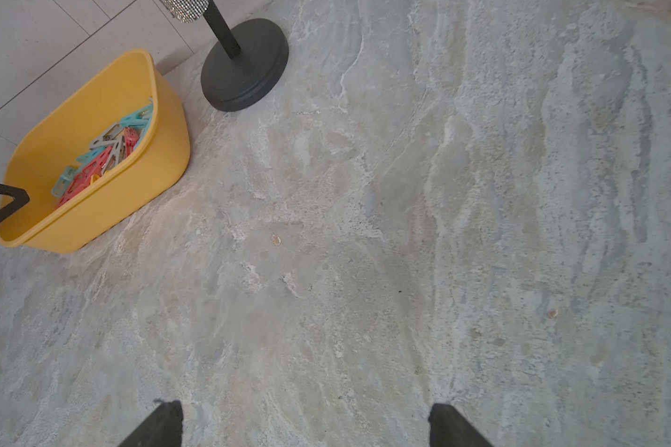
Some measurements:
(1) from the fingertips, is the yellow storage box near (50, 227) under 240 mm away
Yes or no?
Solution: No
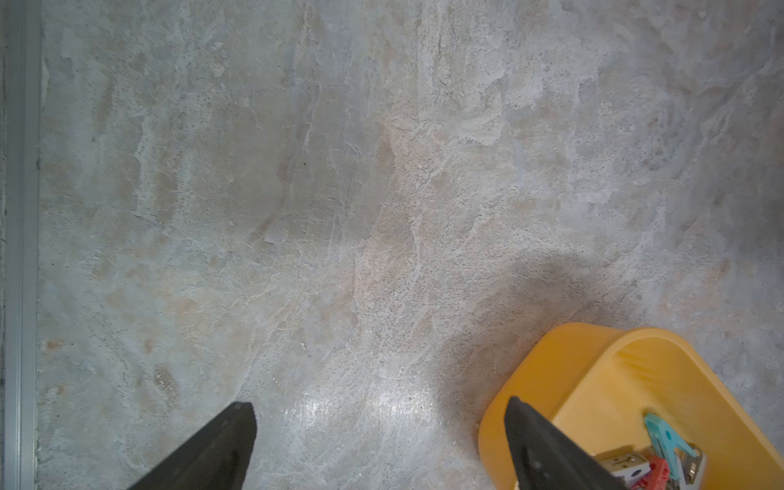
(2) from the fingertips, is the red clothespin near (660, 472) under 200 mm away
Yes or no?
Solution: No
